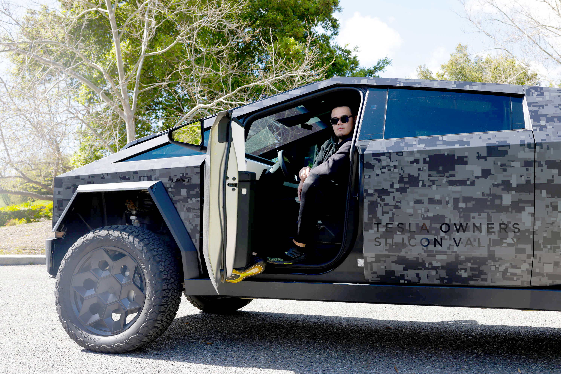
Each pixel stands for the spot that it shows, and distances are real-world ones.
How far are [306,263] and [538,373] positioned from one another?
1.55 meters

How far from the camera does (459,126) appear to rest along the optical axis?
2602 millimetres

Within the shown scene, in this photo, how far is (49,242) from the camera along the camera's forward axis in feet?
10.2

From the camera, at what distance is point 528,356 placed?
9.50 feet

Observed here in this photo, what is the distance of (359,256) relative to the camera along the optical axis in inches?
102

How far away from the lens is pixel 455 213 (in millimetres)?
2420

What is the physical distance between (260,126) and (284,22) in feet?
48.1

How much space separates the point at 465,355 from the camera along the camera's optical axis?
9.61ft

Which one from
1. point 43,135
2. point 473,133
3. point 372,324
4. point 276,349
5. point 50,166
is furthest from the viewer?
point 50,166

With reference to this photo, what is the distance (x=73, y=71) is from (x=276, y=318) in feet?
28.7

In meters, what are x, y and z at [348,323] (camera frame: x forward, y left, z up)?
(3.89, -0.63, -1.26)

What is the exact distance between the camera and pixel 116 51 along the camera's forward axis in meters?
10.1

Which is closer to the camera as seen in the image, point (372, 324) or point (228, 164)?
point (228, 164)

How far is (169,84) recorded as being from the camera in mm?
13969

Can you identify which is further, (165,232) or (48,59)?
(48,59)

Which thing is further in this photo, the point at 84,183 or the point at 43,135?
the point at 43,135

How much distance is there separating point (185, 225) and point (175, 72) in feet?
39.5

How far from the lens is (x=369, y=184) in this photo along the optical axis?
2.56m

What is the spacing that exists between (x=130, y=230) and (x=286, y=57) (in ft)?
33.0

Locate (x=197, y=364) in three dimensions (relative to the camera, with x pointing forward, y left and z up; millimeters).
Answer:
(2678, 530, -1134)

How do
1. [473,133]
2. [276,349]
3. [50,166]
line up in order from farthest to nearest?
[50,166] → [276,349] → [473,133]

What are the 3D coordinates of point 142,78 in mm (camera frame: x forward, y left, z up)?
(14461, 4778, 3736)

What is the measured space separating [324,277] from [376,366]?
645 millimetres
